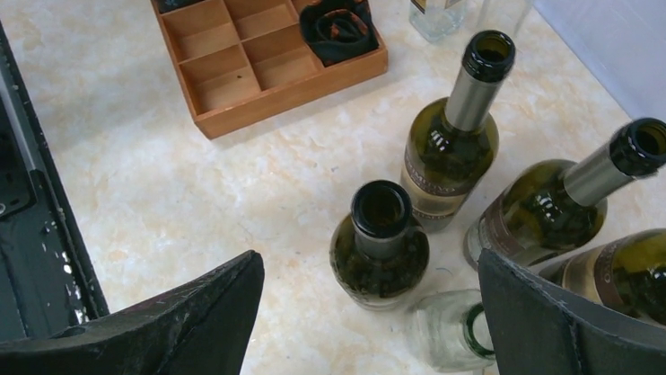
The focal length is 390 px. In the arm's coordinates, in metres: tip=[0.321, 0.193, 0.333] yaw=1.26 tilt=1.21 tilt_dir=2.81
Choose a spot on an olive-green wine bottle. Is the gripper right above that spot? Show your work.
Olive-green wine bottle: at (452, 142)
Spot straight below the gripper: (365, 294)
Error right in the picture ≈ 0.063 m
Error up in the picture ≈ 0.108 m
Picture right, in the arm's axes = (cos(yaw), sin(yaw)) = (cos(1.26), sin(1.26)) = (0.306, 0.952)
Picture up, in the arm's axes = (-sin(yaw), cos(yaw)) = (-0.952, 0.306)
Move = error right * picture right + error up * picture up = 0.063 * (0.306, 0.952) + 0.108 * (-0.952, 0.306) = (-0.084, 0.093) m
Target = tip + move = (0.321, 0.193) + (-0.084, 0.093) = (0.237, 0.286) m
Length of the move = sqrt((-0.084)^2 + 0.093^2) = 0.125 m
Lined up (within 0.02 m)? 0.125 >= 0.02, so no
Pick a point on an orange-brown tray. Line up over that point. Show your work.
Orange-brown tray: at (252, 73)
Spot straight below the gripper: (365, 294)
Error right in the picture ≈ -0.145 m
Error up in the picture ≈ 0.289 m
Picture right, in the arm's axes = (cos(yaw), sin(yaw)) = (cos(1.26), sin(1.26)) = (0.306, 0.952)
Picture up, in the arm's axes = (-sin(yaw), cos(yaw)) = (-0.952, 0.306)
Move = error right * picture right + error up * picture up = -0.145 * (0.306, 0.952) + 0.289 * (-0.952, 0.306) = (-0.319, -0.050) m
Target = tip + move = (0.321, 0.193) + (-0.319, -0.050) = (0.002, 0.143) m
Length of the move = sqrt((-0.319)^2 + (-0.050)^2) = 0.323 m
Lined up before moving (within 0.02 m)? 0.323 >= 0.02, so no
